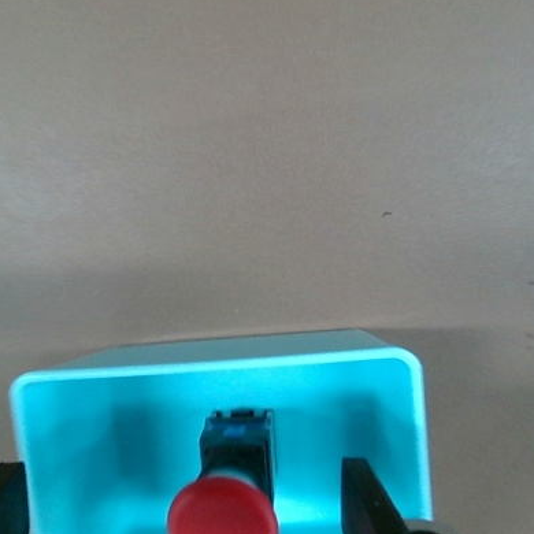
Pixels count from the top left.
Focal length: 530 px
**If this photo were flipped top to bottom, which half would the part of the light-blue bin @ (108, 422) appear in, left or right?**
Left

**For the longest reach from an image edge to the light-blue bin @ (108, 422), should the arm enter from the right or left edge?**
Right

